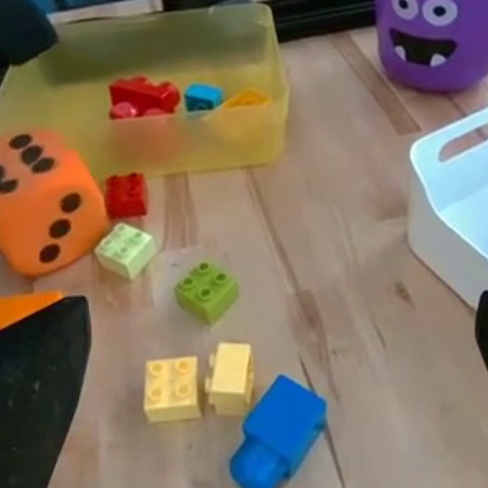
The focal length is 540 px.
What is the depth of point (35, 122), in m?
0.52
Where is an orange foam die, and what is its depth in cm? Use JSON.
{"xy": [40, 201], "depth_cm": 36.8}
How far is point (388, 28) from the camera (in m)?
0.50
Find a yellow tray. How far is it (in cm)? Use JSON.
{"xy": [134, 127], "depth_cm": 43.2}
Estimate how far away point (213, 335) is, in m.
0.36
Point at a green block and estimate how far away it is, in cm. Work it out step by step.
Position in the image: (205, 287)
Endpoints: (181, 273), (230, 306)
Span in pixels = √((230 − 181)² + (306 − 273)²) = 59 px
Actual span ≈ 4.1 cm
Distance from the camera = focal length × actual span ÷ span in pixels = 540 × 4.1 ÷ 59 = 37.5 cm
